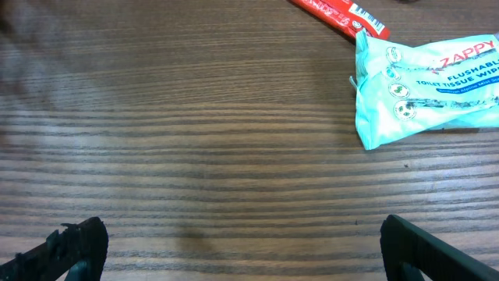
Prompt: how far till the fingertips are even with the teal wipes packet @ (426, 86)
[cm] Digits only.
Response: 10.2

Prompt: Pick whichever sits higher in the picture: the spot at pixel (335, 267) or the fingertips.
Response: the fingertips

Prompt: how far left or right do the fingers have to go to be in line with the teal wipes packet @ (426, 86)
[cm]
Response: 12.3 to the right

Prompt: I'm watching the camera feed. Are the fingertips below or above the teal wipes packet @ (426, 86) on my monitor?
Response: below

